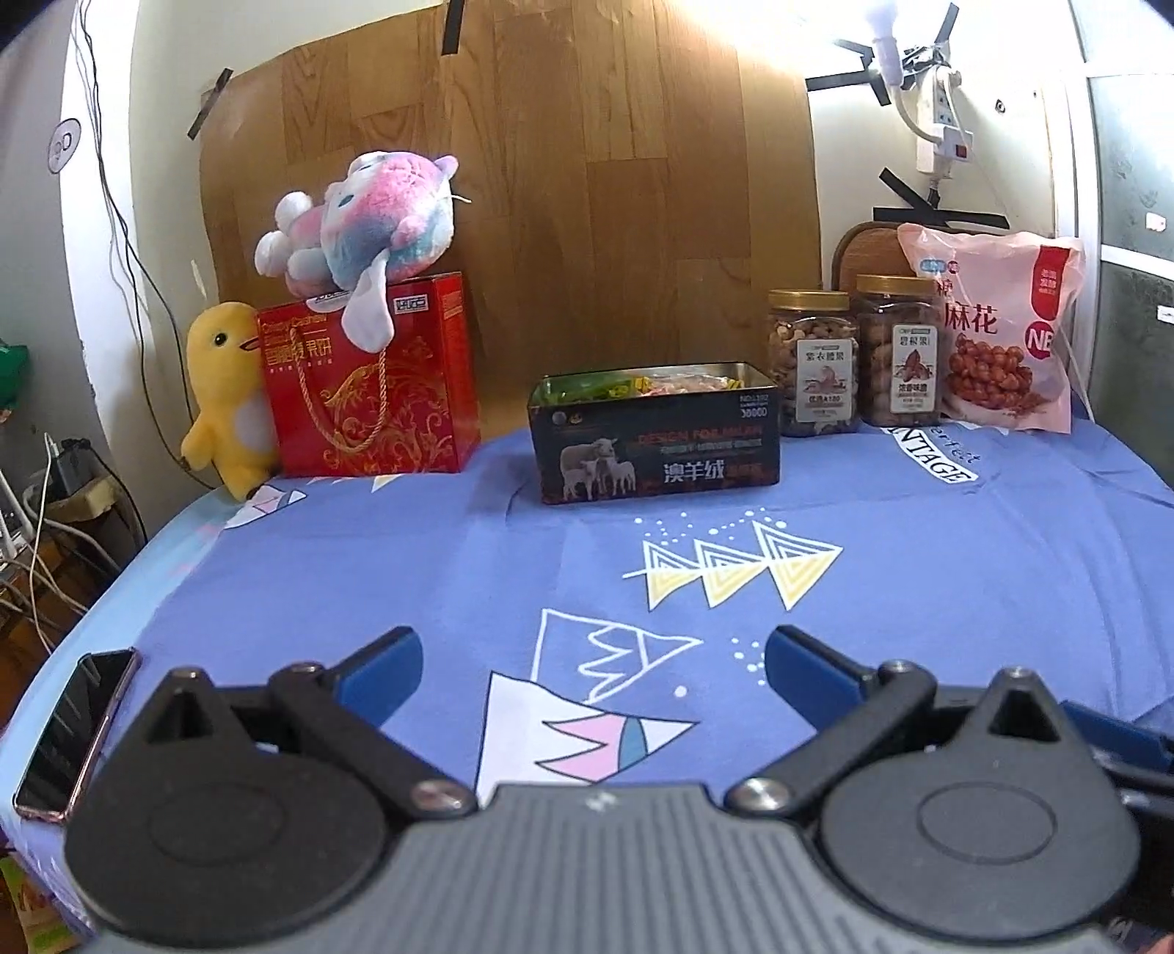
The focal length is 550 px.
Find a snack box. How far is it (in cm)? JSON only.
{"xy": [674, 428], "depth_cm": 42.5}
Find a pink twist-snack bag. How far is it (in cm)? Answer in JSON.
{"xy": [1009, 289], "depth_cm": 44.4}
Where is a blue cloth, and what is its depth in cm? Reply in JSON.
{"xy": [593, 641], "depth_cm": 29.7}
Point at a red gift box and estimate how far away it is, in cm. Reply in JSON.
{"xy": [352, 412], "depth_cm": 50.3}
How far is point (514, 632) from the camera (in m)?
0.307
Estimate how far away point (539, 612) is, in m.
0.323
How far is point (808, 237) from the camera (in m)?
0.549
